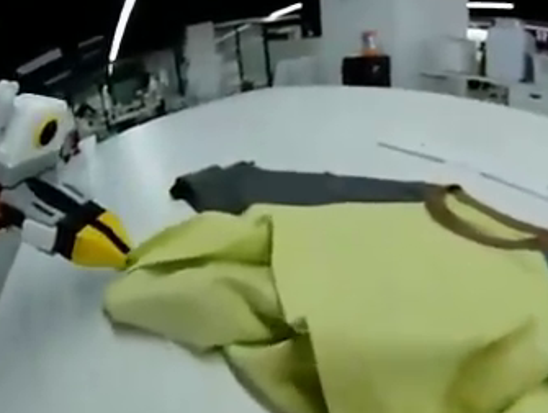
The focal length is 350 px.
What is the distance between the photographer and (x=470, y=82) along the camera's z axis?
2253 millimetres

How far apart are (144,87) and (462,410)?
6.135 meters

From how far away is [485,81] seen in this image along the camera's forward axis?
1968 millimetres

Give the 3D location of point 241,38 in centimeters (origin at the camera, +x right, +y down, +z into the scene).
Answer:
(-73.8, -298.3, 564.9)

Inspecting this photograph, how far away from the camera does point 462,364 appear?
0.101 meters

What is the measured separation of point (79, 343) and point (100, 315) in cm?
2.9

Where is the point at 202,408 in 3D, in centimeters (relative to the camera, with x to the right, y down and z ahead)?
(-3.9, 9.1, 14.2)

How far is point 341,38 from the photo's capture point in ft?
9.773

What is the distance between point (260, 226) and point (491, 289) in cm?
14.6

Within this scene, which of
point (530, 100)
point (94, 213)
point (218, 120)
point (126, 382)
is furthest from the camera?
point (530, 100)

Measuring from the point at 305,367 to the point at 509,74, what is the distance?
2459 mm

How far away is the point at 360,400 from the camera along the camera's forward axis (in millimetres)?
107

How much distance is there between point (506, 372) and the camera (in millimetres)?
95

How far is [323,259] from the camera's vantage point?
0.631 ft

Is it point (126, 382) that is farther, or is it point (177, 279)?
point (177, 279)

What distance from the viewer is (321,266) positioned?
0.608 feet

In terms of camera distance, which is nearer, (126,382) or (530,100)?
(126,382)

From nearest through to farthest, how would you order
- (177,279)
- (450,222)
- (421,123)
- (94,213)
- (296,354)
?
(296,354) → (177,279) → (450,222) → (94,213) → (421,123)

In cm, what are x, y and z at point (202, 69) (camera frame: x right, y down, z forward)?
(-134.2, -239.6, 564.5)

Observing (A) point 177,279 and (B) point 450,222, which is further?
(B) point 450,222

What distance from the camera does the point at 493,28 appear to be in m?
1.808

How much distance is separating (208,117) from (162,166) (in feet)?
1.916

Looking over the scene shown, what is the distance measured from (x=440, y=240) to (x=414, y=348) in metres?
0.138
